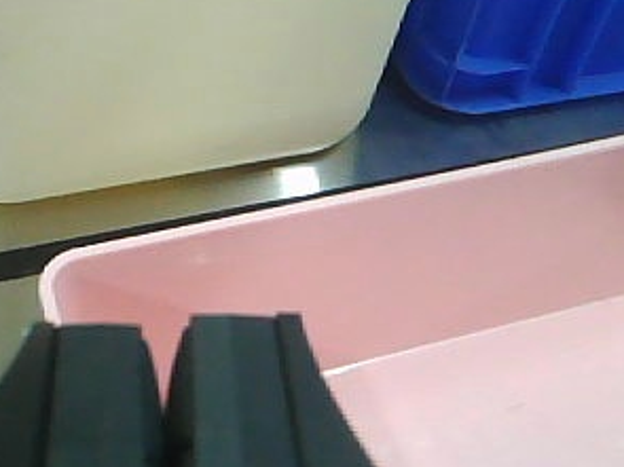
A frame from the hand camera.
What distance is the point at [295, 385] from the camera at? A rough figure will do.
4 in
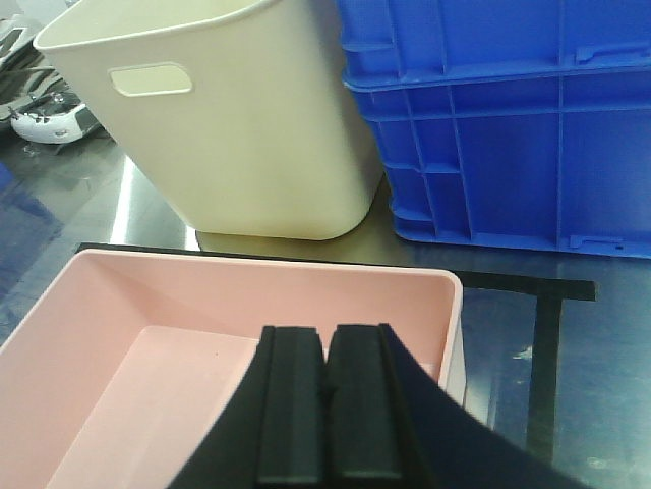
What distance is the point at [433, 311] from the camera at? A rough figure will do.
13 in
